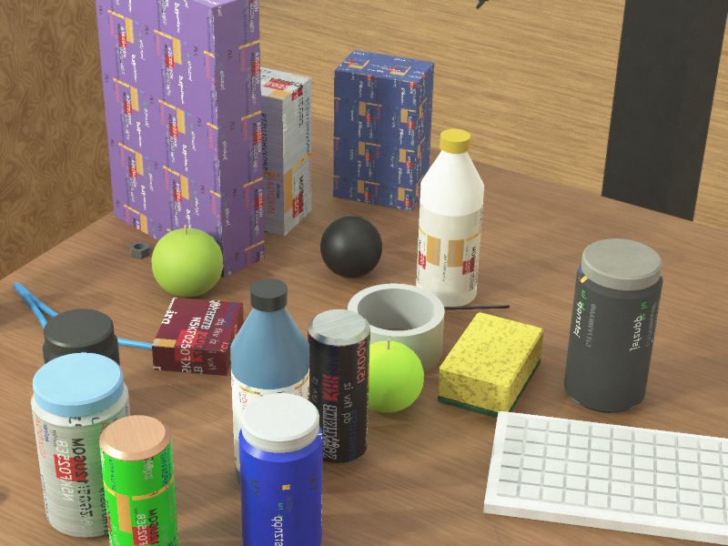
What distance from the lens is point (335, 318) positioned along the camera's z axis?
1155 millimetres

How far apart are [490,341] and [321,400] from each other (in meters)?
0.211

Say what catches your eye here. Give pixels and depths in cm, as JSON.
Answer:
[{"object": "ball", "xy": [351, 247], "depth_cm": 142.4}, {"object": "bottle", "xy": [450, 223], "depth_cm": 136.8}]

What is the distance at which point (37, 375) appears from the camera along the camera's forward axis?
1069 mm

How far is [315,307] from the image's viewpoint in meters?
1.417

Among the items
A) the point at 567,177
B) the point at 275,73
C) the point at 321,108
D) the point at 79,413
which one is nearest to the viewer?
the point at 79,413

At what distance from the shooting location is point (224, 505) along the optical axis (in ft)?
3.774

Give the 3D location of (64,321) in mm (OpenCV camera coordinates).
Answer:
(-266, 43, 1206)

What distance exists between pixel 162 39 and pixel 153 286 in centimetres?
26.0

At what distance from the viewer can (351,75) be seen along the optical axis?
60.43 inches

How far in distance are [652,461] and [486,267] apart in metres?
0.371

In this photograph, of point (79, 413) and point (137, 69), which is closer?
point (79, 413)

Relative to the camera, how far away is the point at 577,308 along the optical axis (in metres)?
1.236

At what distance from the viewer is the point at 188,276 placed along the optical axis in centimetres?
138.8

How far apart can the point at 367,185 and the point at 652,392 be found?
45.9cm

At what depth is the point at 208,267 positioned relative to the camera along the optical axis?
1395 millimetres

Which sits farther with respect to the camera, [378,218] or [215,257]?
[378,218]

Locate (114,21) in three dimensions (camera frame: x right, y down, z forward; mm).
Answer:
(-262, -264, 1428)
